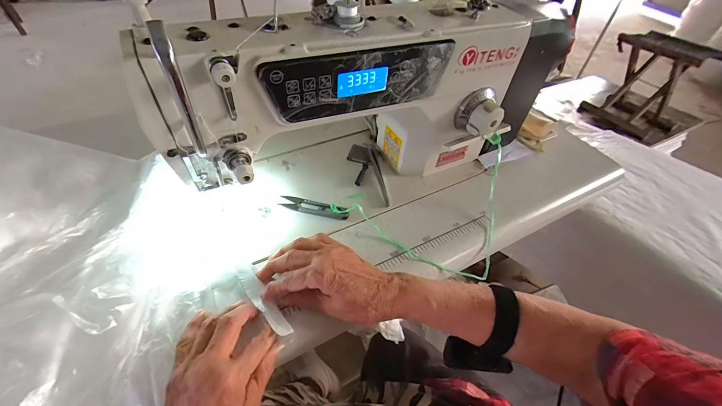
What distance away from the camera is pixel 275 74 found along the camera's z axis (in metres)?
0.274

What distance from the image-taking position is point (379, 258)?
391 mm

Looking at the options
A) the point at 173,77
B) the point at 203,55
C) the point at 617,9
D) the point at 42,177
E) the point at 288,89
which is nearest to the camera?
the point at 173,77

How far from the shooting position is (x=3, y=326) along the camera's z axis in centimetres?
23.0

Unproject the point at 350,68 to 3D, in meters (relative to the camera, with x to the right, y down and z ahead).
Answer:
(-0.010, -0.128, 0.303)

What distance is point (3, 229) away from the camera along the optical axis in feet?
0.998

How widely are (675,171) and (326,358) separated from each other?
93.2 centimetres

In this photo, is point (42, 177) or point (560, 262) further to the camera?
point (560, 262)

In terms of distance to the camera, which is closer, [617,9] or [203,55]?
[203,55]

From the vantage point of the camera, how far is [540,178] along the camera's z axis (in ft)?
2.074

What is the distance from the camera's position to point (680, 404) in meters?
0.206

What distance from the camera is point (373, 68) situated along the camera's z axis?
32.0 centimetres

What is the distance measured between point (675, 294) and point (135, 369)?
31.48 inches

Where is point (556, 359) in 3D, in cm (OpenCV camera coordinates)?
(17.8, 14.2, 29.0)

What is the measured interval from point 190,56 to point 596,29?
1584 millimetres

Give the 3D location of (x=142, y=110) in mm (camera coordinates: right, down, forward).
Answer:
(-174, -74, 252)

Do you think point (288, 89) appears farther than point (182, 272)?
No

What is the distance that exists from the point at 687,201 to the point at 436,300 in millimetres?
674

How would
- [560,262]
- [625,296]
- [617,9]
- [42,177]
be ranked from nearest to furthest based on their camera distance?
[42,177] < [625,296] < [560,262] < [617,9]

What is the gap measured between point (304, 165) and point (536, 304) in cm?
35.0

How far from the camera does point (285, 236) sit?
0.415 m

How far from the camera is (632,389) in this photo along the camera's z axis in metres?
0.238

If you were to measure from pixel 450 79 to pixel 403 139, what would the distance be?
0.329 ft
